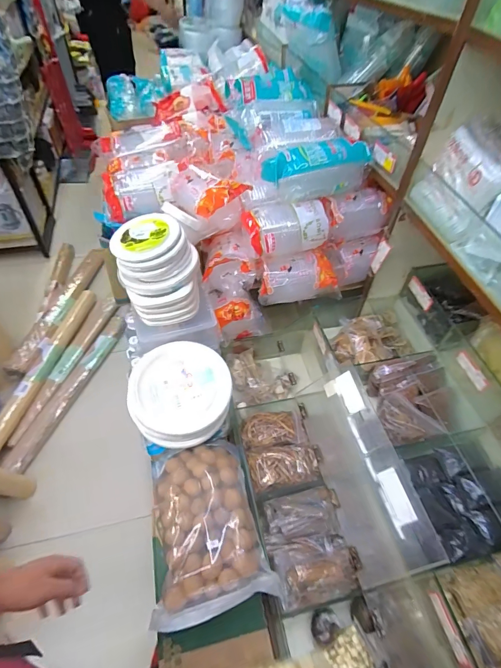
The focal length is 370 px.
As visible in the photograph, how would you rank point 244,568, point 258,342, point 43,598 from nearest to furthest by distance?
point 43,598 → point 244,568 → point 258,342

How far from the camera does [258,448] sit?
34.43 inches

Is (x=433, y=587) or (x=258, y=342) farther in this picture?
(x=258, y=342)

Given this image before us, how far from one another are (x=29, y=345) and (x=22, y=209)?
93.2 cm

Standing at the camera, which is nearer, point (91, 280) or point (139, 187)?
point (139, 187)

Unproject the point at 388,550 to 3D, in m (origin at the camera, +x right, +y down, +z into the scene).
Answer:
(0.278, 0.436, 0.745)

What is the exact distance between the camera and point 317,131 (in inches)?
36.07

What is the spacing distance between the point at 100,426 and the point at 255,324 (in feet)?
3.32

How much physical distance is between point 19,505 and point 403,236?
5.441 feet

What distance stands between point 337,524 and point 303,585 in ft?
0.45

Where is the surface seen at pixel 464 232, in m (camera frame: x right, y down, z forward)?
(0.377, -0.179, 0.649)

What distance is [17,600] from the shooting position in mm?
476

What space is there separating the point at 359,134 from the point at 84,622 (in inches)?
63.38

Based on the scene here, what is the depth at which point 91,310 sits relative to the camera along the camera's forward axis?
2000mm

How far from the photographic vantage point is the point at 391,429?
789 mm

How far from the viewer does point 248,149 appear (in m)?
1.01

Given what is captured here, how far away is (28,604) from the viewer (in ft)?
1.59

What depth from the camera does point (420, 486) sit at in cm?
75.6

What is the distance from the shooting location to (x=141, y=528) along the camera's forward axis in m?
1.34

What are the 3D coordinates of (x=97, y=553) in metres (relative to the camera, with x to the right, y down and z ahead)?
(-0.529, 0.761, 1.280)

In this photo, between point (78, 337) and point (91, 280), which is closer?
point (78, 337)

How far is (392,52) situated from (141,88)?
1.21 m

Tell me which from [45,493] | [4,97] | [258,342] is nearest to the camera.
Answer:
[258,342]
